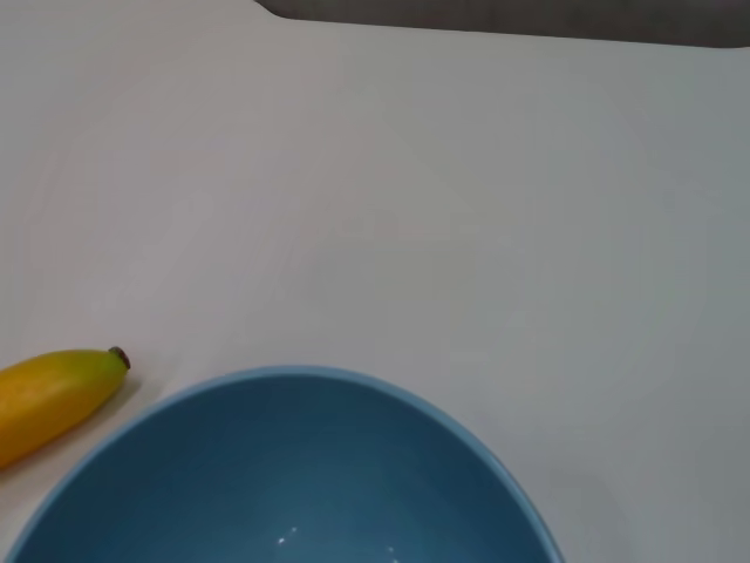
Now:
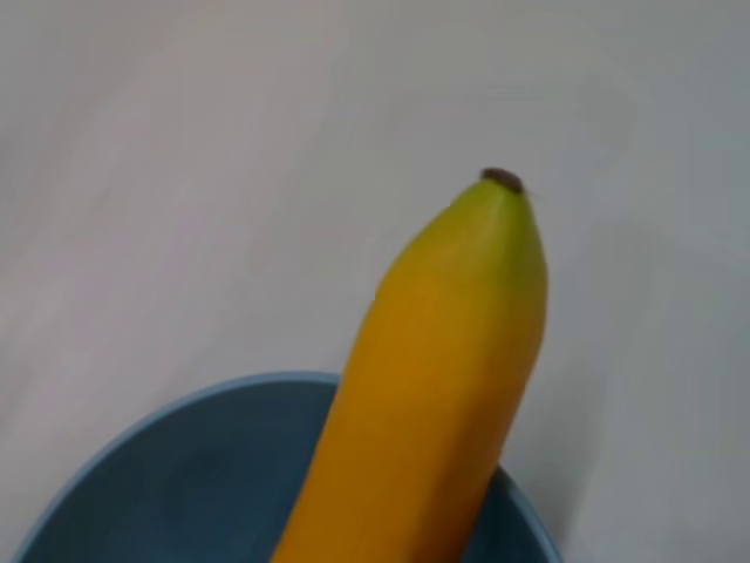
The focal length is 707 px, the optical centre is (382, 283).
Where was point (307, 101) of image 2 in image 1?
[211, 210]
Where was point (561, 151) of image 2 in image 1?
[415, 258]
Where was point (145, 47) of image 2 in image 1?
[72, 160]
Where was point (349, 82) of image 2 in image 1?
[249, 197]
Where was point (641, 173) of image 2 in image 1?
[474, 277]
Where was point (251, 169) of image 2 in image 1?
[156, 263]
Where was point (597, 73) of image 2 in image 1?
[446, 201]
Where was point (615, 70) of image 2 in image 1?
[460, 200]
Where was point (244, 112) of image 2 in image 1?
[155, 216]
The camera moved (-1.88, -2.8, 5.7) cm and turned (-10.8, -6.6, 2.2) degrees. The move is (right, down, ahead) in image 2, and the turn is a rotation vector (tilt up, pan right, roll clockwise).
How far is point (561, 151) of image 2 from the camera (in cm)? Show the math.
In image 1: (415, 258)
Lens distortion: small
Corrected for the turn = (415, 258) rotated by (10.8, 6.6, -2.2) degrees = (496, 118)
Parallax in x = 496 - 561 = -65 px
Pixels from centre = 496 - 382 = 114 px
Depth = (focal length * move right - pixels from centre * move ahead) / parallax = (707 * (-1.88) - 114 * 5.7) / (-65) = (-1329.16 - 649.8) / (-65) = -1978.96 / (-65) = 30.4 cm
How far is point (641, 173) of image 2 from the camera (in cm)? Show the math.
In image 1: (474, 277)
Lens distortion: small
Corrected for the turn = (474, 277) rotated by (10.8, 6.6, -2.2) degrees = (559, 135)
Parallax in x = 559 - 641 = -82 px
Pixels from centre = 559 - 382 = 177 px
Depth = (focal length * move right - pixels from centre * move ahead) / parallax = (707 * (-1.88) - 177 * 5.7) / (-82) = (-1329.16 - 1008.9) / (-82) = -2338.06 / (-82) = 28.5 cm
